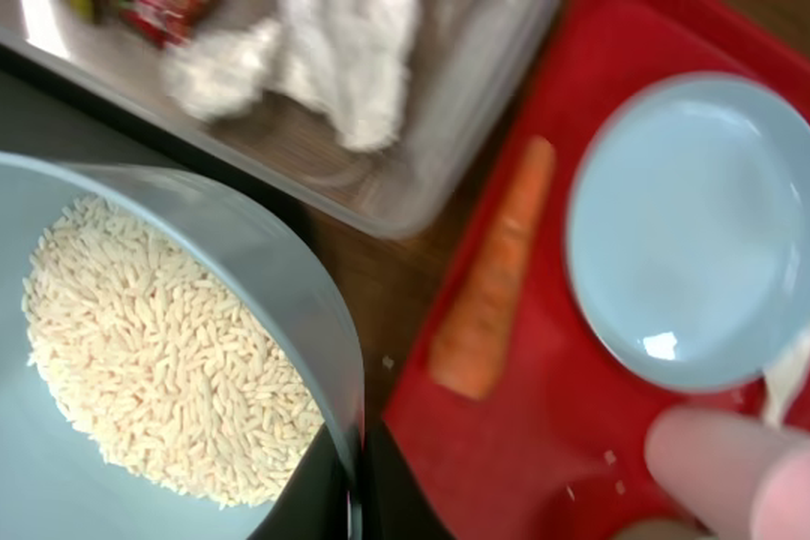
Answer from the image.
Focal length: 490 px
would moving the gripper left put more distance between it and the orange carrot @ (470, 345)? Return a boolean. true
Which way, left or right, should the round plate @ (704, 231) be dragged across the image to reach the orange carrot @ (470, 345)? left
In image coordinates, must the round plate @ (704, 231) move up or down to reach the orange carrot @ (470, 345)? down
